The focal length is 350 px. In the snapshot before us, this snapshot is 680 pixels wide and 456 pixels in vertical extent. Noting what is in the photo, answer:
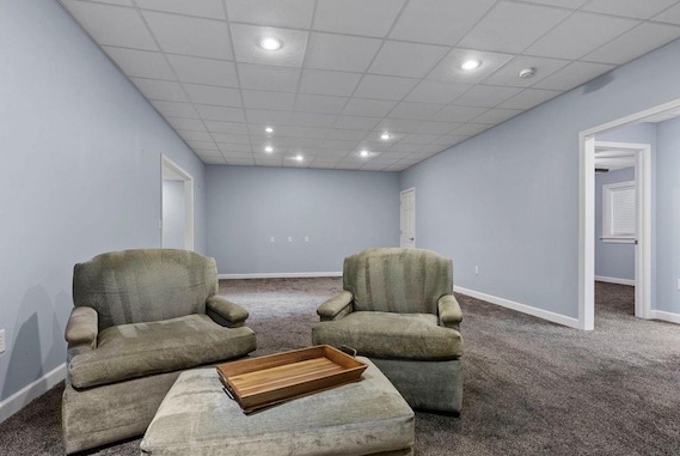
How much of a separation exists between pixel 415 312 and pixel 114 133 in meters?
3.11

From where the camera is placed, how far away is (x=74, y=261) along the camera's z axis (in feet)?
8.54

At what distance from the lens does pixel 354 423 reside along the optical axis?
1.13 meters

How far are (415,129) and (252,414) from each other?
4.79 m

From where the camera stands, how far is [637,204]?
449 cm

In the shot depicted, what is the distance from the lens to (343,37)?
2758mm

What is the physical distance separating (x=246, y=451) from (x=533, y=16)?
3084 millimetres

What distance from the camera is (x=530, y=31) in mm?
2673

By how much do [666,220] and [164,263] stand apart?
5.62 m

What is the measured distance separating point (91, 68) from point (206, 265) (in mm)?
1855

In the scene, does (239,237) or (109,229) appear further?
(239,237)

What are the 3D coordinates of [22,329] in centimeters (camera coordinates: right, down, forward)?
(-185, 59, 207)

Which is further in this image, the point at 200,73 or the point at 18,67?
the point at 200,73

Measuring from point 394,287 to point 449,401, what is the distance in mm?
871

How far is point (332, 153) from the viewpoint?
267 inches

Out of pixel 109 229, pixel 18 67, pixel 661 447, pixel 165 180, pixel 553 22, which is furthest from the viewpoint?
pixel 165 180

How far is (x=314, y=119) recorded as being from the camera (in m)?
4.72

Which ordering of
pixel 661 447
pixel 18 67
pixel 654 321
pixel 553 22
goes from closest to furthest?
pixel 661 447 → pixel 18 67 → pixel 553 22 → pixel 654 321

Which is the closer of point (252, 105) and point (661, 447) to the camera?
point (661, 447)

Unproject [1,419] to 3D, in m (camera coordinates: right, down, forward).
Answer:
(-1.80, 1.02, 1.90)

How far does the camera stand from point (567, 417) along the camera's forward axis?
6.47 feet

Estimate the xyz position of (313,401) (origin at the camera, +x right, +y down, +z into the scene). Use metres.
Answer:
(-0.09, 0.60, 1.23)

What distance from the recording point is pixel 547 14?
97.1 inches
